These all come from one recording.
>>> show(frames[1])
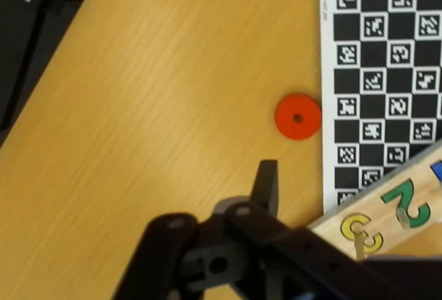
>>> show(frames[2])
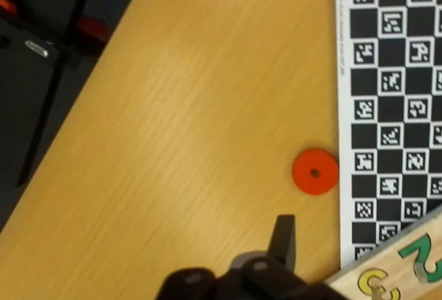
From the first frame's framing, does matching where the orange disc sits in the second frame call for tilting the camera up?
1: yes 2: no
1
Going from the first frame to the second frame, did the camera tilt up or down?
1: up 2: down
1
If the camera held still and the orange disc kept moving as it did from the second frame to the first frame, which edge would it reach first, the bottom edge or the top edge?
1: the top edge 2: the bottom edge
1
